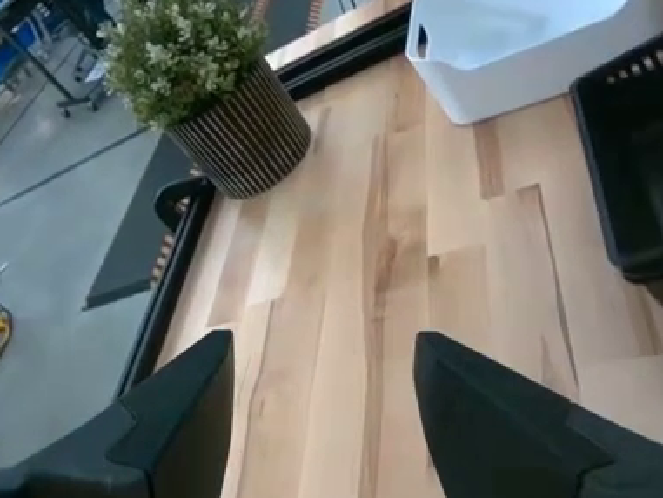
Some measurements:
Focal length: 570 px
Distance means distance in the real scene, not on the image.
Straight-line distance, the spot at 609,14 to the spot at 604,134: 4 inches.
The camera sees the spot at 604,134 at a depth of 16 inches.
The spot at 30,291 has a depth from the camera of 117 inches.
Between the spot at 63,216 and the spot at 58,406, the lens is nearest to the spot at 58,406.
